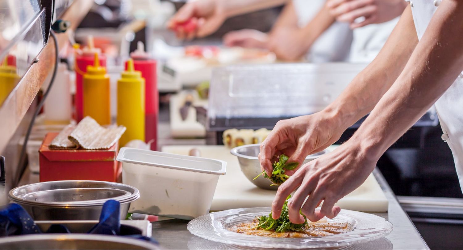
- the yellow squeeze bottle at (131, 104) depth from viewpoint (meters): 1.66
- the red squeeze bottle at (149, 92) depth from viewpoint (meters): 1.79
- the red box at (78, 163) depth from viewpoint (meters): 1.41
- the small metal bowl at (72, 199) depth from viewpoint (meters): 1.26
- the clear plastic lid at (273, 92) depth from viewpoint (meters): 2.02
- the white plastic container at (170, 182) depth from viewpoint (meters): 1.33
